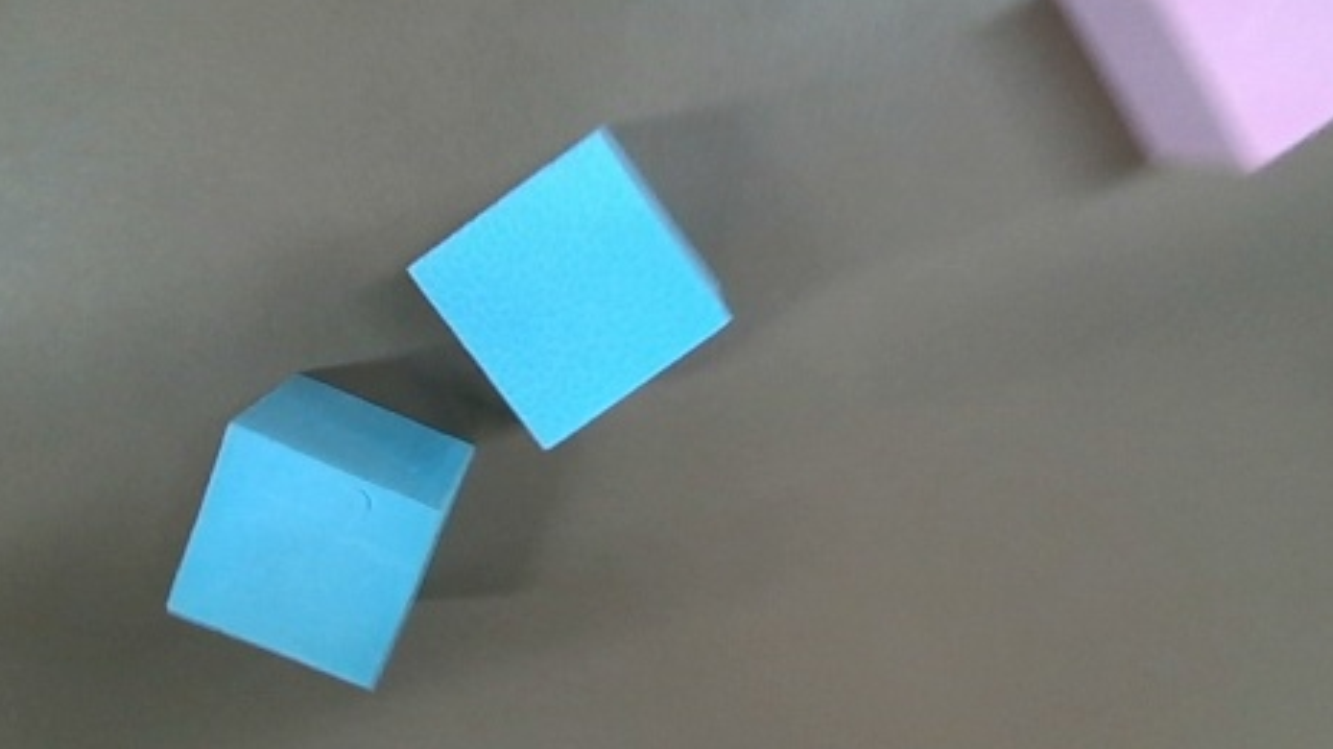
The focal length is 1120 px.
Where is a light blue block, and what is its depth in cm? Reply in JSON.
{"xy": [332, 491], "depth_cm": 29.9}
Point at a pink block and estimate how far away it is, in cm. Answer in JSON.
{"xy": [1262, 7], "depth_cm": 27.0}
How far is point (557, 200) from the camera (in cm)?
27.7
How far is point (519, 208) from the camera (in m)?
0.277
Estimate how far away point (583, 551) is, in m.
0.362
